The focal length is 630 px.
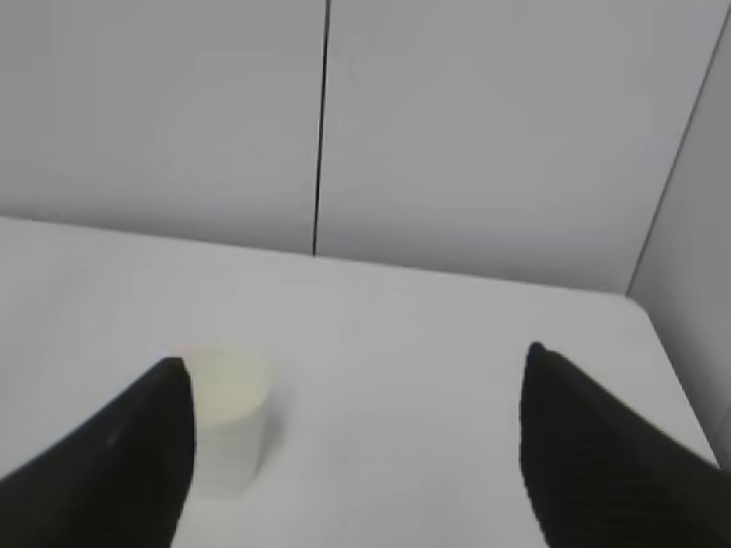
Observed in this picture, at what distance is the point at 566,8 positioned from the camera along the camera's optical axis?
23.61 inches

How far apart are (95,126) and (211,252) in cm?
18.8

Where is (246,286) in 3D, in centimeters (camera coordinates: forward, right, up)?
(64.0, -12.1, -1.2)

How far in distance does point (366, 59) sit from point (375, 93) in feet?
0.115

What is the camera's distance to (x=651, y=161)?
679 mm

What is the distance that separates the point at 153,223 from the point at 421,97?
349 mm

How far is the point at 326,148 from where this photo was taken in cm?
68.8

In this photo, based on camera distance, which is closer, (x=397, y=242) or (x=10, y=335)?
(x=10, y=335)

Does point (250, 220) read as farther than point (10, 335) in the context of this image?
Yes

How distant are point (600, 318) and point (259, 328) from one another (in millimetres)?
343

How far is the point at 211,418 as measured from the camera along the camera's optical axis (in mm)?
402

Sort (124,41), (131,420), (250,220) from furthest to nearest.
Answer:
(250,220) > (124,41) > (131,420)

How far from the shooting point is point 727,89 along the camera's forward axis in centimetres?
58.7

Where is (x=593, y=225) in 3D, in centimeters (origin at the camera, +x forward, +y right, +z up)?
(72.4, 26.1, 5.5)

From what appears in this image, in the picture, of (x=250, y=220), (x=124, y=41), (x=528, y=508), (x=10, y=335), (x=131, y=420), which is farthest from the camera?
(x=250, y=220)

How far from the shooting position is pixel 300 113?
67.0cm

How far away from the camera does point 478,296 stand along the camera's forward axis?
661mm

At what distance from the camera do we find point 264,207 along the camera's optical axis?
73.5cm

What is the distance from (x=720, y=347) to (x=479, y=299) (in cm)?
21.9

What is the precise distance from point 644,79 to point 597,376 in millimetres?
300

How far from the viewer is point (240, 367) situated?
0.455 m

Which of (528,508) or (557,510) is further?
(528,508)

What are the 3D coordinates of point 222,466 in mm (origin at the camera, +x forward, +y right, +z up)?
(442, -99, -133)
